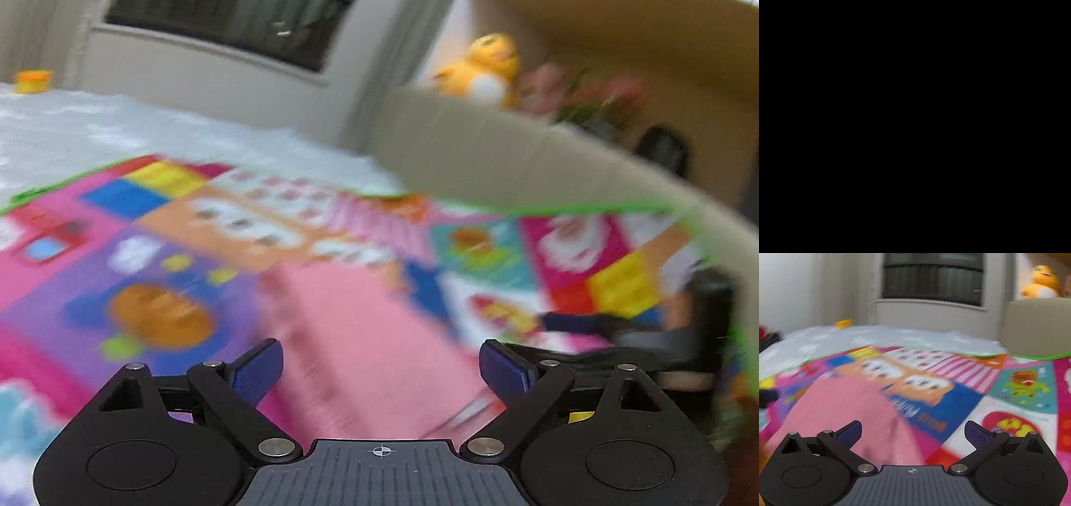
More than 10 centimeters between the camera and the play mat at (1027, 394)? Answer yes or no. yes
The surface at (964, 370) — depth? about 44.9 centimeters
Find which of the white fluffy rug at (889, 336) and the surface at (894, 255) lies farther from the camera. the surface at (894, 255)
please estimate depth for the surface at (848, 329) about 106.3 centimeters
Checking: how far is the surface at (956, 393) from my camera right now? about 34.0 centimeters
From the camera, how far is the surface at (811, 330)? about 115.2 centimeters
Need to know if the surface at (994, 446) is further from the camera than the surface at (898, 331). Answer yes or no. no
